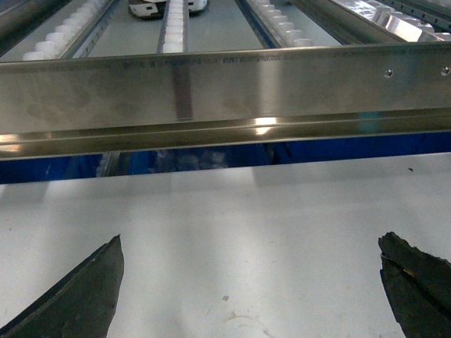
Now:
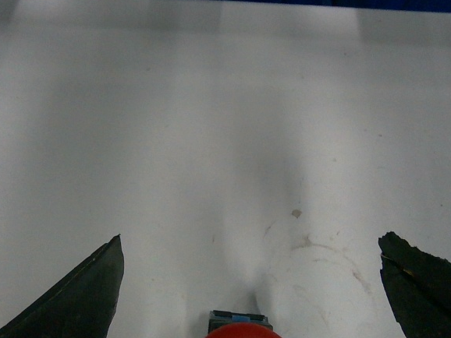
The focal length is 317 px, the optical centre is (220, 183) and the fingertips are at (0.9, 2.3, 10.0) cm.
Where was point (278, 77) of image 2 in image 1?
[208, 215]
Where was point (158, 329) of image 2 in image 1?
out of view
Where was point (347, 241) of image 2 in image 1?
[258, 311]
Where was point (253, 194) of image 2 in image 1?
[199, 289]
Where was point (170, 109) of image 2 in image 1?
[144, 244]
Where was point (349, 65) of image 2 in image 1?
[251, 201]
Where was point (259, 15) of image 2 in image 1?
[194, 178]
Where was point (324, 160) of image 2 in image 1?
[240, 262]
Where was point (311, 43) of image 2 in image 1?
[227, 191]
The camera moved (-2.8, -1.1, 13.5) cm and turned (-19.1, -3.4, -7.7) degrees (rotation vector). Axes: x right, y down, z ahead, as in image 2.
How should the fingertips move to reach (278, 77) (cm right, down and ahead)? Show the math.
Match in image 1: (208, 215)
Lens distortion: small
With the camera's turn undone = (208, 215) rotated by (19.1, 3.4, 7.7) degrees = (230, 107)
Shift in x = 230 - 278 = -48 px
Pixels from centre = 230 - 220 = 10 px
Depth = (focal length * move right - pixels from centre * move ahead) / shift = (317 * (-2.8) - 10 * 13.5) / (-48) = (-887.6 - 135) / (-48) = -1022.6 / (-48) = 21.3 cm
Right of the camera = (x - centre x) * depth / focal length = (278 - 220) * 21.3 / 317 = 3.9 cm
Down from the camera = (y - centre y) * depth / focal length = (77 - 183) * 21.3 / 317 = -7.1 cm
Offset = (right, down, depth) - fingertips = (3.9, -7.1, 21.3) - (0.9, 2.3, 10.0) = (3.0, -9.4, 11.3) cm
Between the fingers? no
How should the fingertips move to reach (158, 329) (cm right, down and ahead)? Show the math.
Match in image 1: out of view, so can't triangulate
Depth ≈ 15.9 cm
Right of the camera = (x - centre x) * depth / focal length = (158 - 220) * 15.9 / 317 = -3.1 cm
Down from the camera = (y - centre y) * depth / focal length = (329 - 183) * 15.9 / 317 = 7.3 cm
Offset = (right, down, depth) - fingertips = (-3.1, 7.3, 15.9) - (0.9, 2.3, 10.0) = (-4.0, 5.0, 5.9) cm
Between the fingers? no
